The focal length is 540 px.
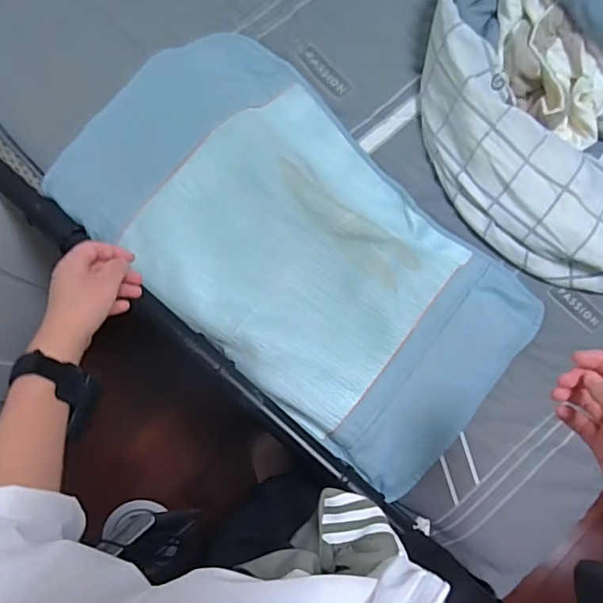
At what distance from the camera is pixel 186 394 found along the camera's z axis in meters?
1.55

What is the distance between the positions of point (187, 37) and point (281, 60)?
165 millimetres

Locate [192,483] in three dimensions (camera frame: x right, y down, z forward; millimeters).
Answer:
(-315, 548, 1523)

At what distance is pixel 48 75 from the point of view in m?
0.94

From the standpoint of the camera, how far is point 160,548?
1004 millimetres

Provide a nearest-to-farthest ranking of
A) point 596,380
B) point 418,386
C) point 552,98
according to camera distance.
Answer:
point 596,380
point 418,386
point 552,98

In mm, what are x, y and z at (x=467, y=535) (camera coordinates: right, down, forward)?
(267, 377, 791)

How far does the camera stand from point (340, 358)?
2.538 ft

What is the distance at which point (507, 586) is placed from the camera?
79.4 centimetres

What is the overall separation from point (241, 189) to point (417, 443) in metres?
0.45

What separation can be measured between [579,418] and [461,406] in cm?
33.6

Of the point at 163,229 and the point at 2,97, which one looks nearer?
the point at 163,229

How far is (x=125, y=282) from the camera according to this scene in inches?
24.20

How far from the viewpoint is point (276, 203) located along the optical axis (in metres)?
0.81

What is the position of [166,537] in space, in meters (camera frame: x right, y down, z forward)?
(-0.270, 0.484, 1.030)

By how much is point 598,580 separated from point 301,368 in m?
0.46

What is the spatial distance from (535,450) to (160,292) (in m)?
0.63

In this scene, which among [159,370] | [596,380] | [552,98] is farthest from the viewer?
[159,370]

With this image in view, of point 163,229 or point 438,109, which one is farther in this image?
point 438,109

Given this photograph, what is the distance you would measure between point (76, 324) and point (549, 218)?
0.67m

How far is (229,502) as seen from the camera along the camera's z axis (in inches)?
58.86

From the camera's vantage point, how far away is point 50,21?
964 millimetres
